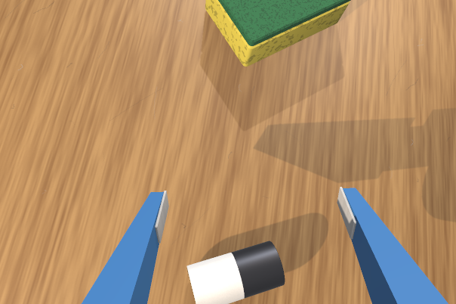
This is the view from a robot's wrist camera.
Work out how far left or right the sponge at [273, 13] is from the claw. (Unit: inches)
Right by 0.7 inches
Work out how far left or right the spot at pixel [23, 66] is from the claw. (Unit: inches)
Left by 5.8 inches
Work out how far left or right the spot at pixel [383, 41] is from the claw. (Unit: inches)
Right by 4.3 inches
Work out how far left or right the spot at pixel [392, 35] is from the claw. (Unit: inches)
Right by 4.6 inches
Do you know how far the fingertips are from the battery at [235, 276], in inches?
Approximately 1.8 inches
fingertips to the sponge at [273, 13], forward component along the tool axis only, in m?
Approximately 0.112 metres
